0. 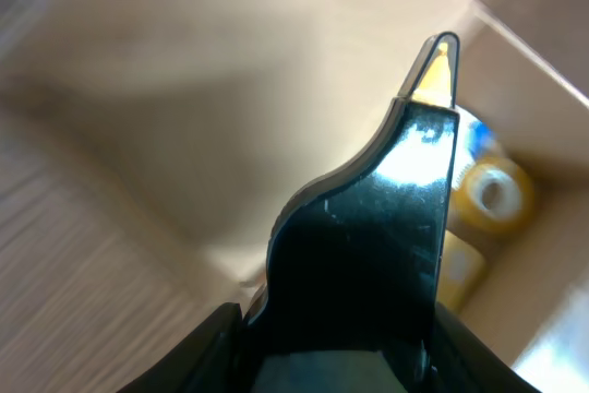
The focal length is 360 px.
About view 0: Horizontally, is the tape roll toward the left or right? Right.
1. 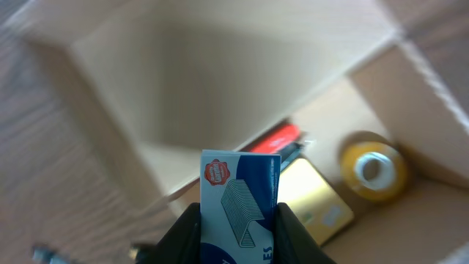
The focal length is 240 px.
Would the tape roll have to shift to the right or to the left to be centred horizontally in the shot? Left.
